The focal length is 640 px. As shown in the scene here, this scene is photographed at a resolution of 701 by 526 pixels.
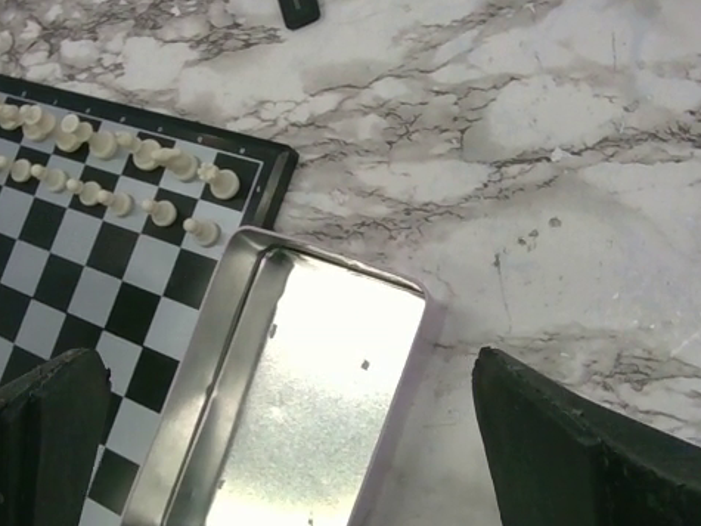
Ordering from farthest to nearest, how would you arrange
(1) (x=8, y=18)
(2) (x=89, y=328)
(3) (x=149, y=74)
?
(1) (x=8, y=18), (3) (x=149, y=74), (2) (x=89, y=328)

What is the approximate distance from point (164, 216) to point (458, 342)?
189mm

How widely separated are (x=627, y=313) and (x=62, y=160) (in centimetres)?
36.0

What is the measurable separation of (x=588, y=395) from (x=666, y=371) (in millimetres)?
37

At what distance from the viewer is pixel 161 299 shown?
1.247 ft

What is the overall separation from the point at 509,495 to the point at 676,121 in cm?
27.7

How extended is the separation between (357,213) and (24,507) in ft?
0.941

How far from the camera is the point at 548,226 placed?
1.125 feet

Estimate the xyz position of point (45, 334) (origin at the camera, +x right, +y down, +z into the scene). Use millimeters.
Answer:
(-197, 46, 399)

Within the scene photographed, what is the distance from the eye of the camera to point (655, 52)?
0.348 meters

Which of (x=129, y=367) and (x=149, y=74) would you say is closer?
(x=129, y=367)

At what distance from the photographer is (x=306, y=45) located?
410mm

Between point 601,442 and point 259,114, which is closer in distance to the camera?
point 601,442

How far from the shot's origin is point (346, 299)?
36.3 cm

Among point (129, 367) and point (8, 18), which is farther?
point (8, 18)

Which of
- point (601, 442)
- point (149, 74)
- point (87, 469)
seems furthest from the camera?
point (149, 74)

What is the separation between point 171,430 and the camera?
350 millimetres

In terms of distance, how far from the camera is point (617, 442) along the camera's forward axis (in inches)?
3.53

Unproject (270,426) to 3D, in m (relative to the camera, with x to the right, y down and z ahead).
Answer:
(-0.046, 0.092, 0.358)

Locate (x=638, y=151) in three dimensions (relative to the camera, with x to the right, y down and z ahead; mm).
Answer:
(147, -57, 339)

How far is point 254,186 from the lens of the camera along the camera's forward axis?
379 millimetres

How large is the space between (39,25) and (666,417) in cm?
49.8

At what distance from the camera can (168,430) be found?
13.70 inches
